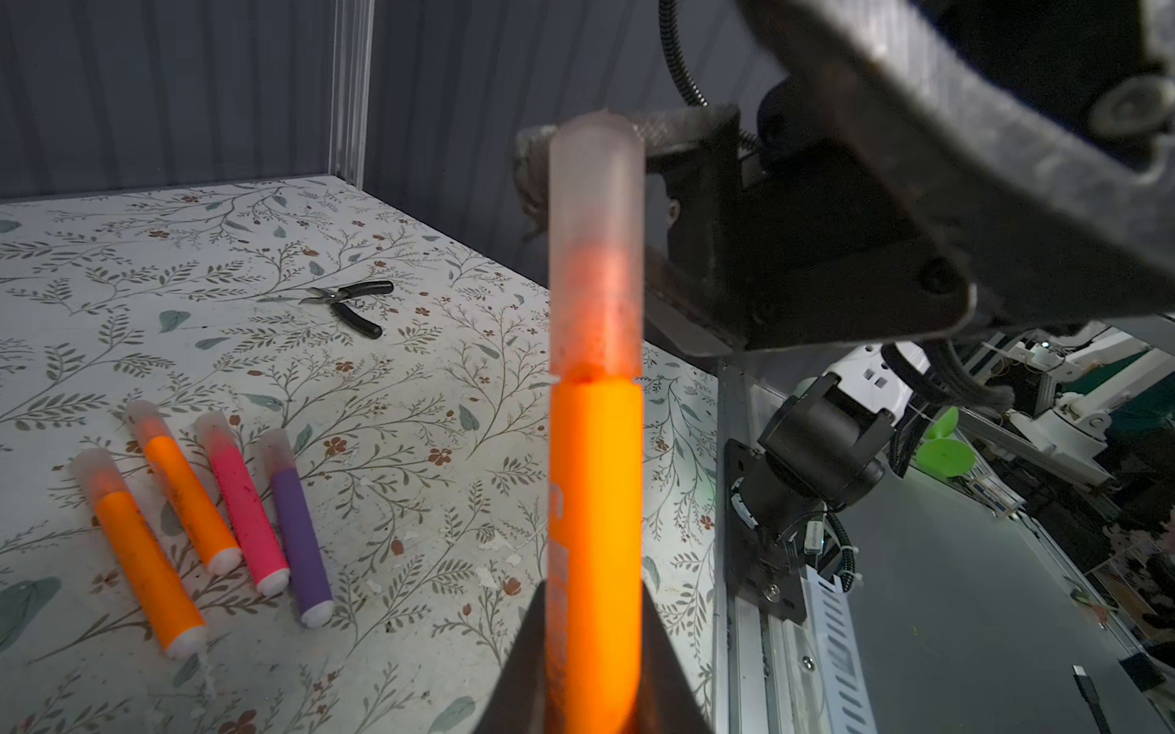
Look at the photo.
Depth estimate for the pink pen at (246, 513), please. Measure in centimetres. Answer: ~24.0 cm
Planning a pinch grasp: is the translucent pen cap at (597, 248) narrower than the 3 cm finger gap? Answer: yes
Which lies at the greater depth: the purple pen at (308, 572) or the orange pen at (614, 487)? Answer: the purple pen
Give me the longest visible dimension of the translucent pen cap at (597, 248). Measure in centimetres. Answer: ~3.7 cm
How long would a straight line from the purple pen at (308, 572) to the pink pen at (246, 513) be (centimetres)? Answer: ~5.2 cm
